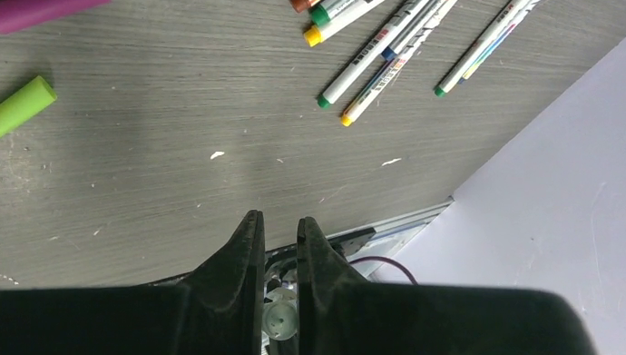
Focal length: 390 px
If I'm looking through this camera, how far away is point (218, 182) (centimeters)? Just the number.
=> 30.5
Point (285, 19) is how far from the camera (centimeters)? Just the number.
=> 21.1
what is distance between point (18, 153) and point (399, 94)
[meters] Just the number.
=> 0.277
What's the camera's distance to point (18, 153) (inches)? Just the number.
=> 7.5
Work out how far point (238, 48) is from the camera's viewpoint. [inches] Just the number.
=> 8.3
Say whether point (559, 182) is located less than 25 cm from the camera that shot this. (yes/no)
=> no
